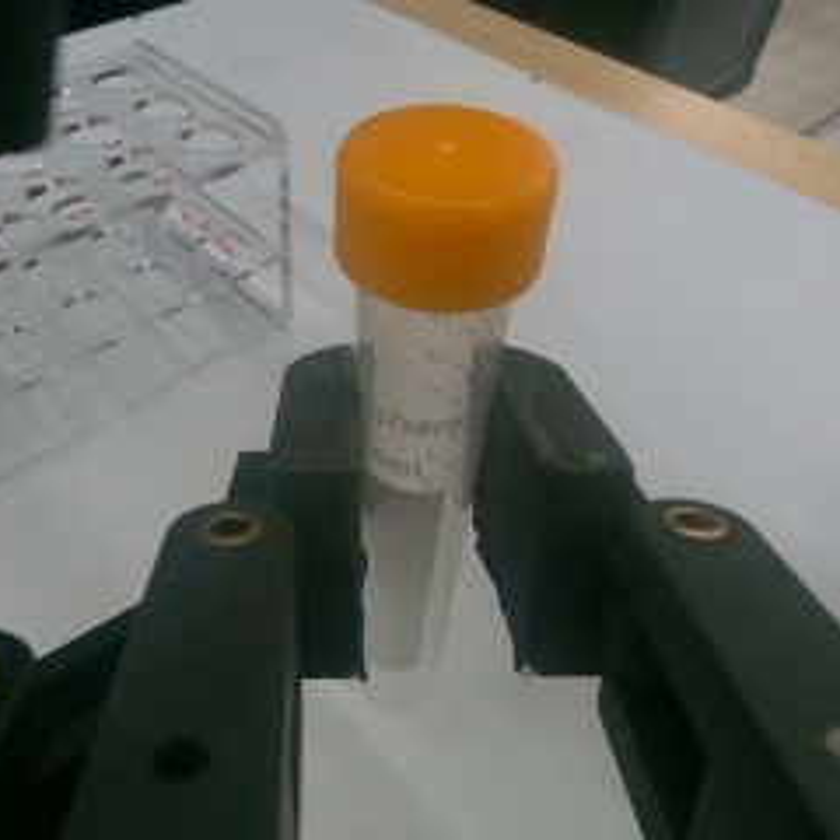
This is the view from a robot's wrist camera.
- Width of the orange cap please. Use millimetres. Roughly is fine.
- Around 17 millimeters
